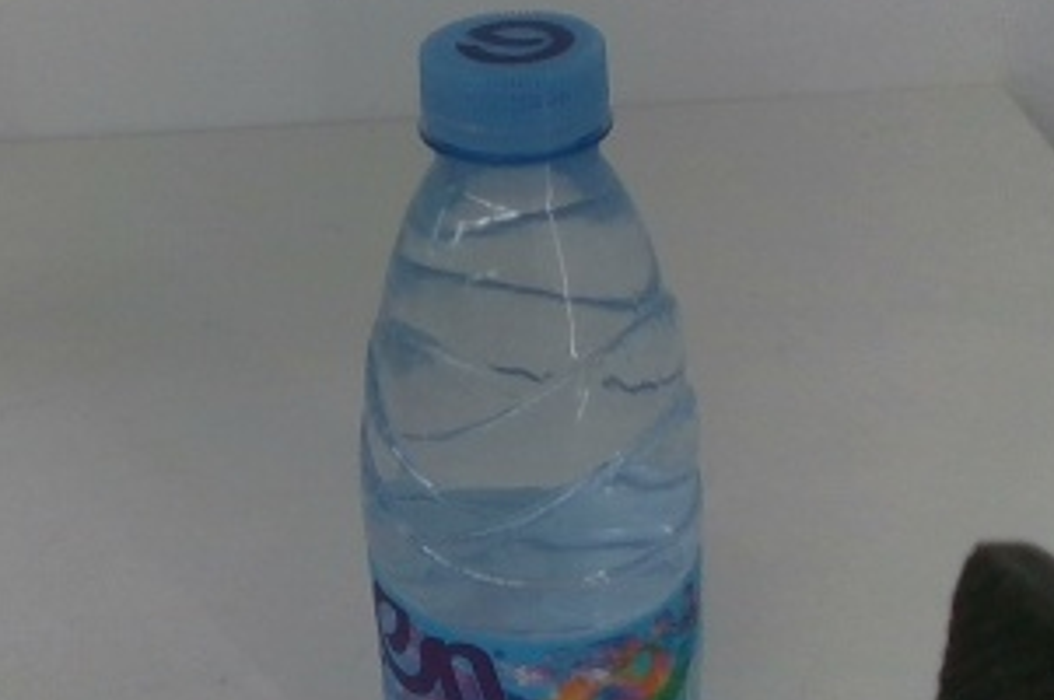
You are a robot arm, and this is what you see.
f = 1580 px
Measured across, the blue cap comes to 2.9 cm.
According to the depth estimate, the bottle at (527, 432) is 26.9 cm from the camera.
